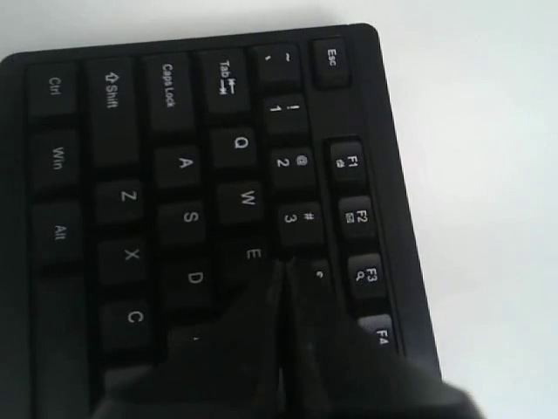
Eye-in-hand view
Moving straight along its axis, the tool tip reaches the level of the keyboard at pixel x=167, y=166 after 3.6 centimeters.
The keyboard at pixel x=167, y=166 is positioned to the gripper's left.
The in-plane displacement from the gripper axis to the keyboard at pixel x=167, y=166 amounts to 3.8 centimeters left and 3.2 centimeters up.
